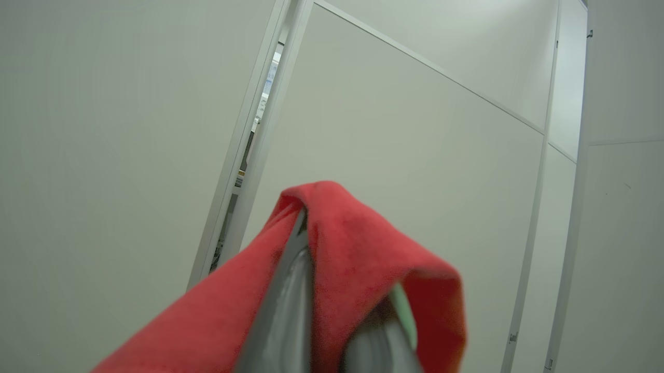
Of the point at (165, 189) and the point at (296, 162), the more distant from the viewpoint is the point at (296, 162).
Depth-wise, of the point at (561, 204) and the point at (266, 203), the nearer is the point at (266, 203).
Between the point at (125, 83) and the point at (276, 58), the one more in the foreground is the point at (125, 83).
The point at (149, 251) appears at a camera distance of 46.4 cm.
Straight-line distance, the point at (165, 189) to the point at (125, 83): 20.0 cm.
